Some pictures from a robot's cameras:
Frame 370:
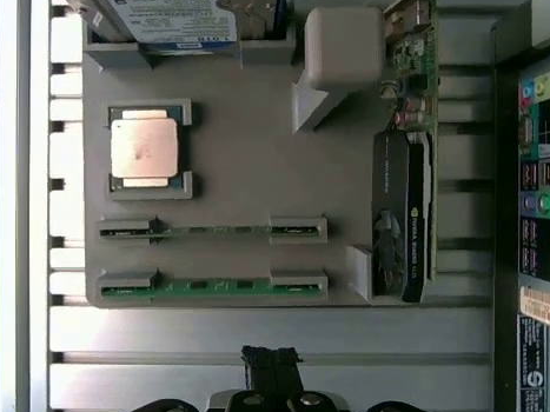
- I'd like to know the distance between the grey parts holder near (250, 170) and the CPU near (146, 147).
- 6.9 cm
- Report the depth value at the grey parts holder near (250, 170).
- 30.8 cm
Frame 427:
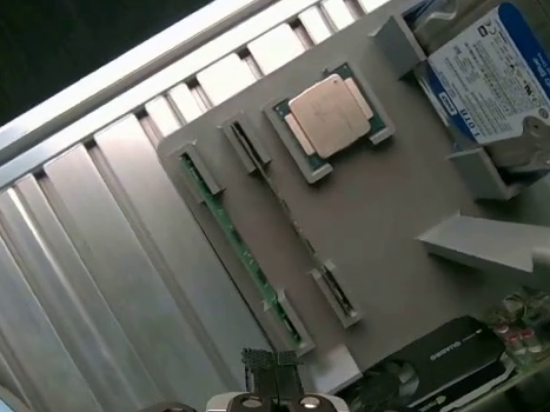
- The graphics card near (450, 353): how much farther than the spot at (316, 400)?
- 14.3 cm
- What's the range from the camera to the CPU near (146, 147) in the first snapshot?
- 29.1 cm
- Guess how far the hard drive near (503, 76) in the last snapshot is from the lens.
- 21.9 cm
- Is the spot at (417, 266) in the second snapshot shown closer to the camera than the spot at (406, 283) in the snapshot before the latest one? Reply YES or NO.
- NO
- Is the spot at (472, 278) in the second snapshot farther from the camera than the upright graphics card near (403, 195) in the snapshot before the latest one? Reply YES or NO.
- YES
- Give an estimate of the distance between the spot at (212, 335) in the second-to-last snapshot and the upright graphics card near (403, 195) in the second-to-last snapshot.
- 16.2 cm
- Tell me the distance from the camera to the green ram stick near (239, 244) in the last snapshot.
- 28.4 cm
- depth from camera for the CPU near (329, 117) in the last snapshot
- 28.8 cm
